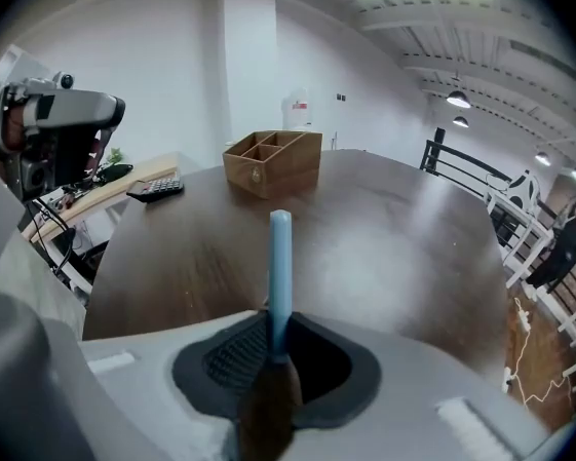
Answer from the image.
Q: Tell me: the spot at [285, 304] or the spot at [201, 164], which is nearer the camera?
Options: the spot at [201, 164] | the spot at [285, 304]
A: the spot at [285, 304]
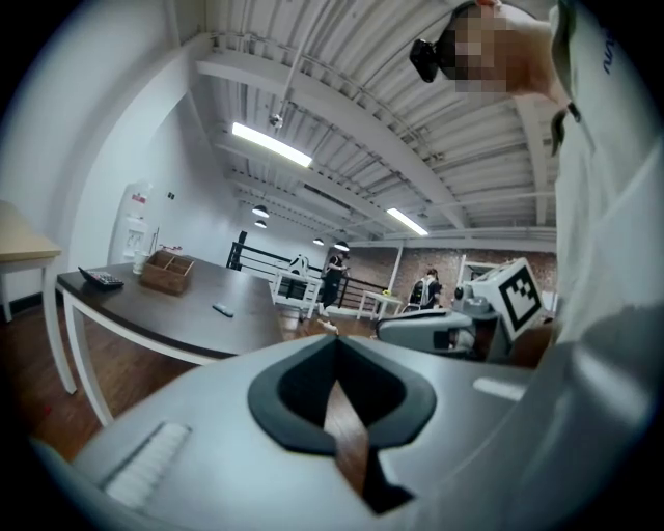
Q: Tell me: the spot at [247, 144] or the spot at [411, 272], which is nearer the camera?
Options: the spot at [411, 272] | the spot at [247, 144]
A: the spot at [247, 144]
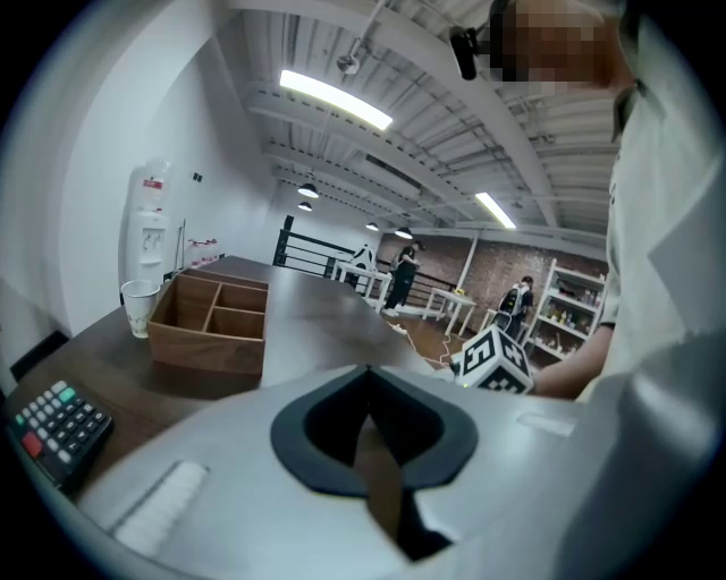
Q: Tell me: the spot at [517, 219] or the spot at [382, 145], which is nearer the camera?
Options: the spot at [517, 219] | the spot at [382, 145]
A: the spot at [382, 145]
